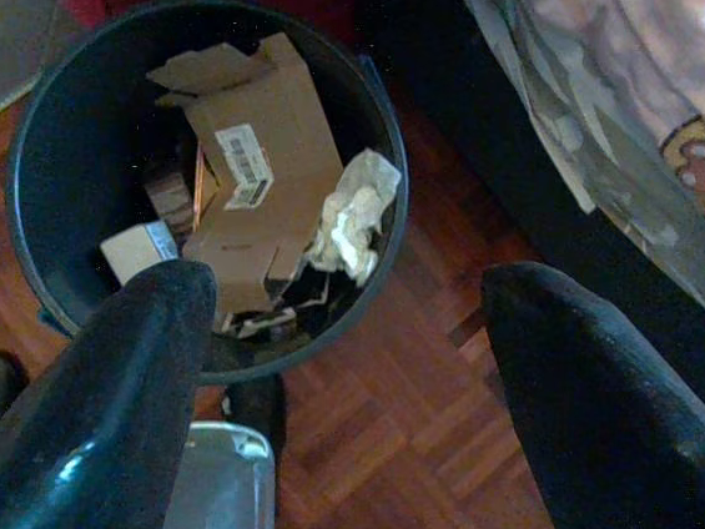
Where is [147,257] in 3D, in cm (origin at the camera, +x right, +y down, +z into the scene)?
(-18.0, -0.6, 43.2)

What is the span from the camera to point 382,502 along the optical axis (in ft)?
2.18

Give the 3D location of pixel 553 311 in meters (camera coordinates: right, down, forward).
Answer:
(0.031, 0.007, 0.078)

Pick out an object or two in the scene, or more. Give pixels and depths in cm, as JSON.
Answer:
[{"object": "dark round trash bin", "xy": [40, 141], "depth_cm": 36.5}, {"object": "crumpled white wrapper", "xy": [354, 215], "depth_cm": 39.7}, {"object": "flattened cardboard box", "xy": [255, 191], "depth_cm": 49.4}, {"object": "small white carton", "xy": [137, 247], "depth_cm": 42.9}]

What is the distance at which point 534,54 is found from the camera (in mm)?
411

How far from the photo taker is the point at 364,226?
0.39m

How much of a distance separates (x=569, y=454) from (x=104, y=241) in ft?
1.46

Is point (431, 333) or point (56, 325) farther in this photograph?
point (431, 333)

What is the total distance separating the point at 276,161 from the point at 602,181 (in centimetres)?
30.4

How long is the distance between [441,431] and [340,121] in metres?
0.44

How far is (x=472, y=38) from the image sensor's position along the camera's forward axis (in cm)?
45.6

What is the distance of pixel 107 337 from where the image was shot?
2.61 inches

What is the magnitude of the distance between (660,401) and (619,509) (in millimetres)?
15

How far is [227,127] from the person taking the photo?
0.50m

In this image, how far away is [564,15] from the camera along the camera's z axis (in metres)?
0.35

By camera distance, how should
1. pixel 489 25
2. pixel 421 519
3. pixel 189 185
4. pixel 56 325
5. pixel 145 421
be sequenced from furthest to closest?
pixel 421 519, pixel 189 185, pixel 489 25, pixel 56 325, pixel 145 421

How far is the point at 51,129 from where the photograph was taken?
1.226 feet

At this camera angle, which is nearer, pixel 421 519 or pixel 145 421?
pixel 145 421
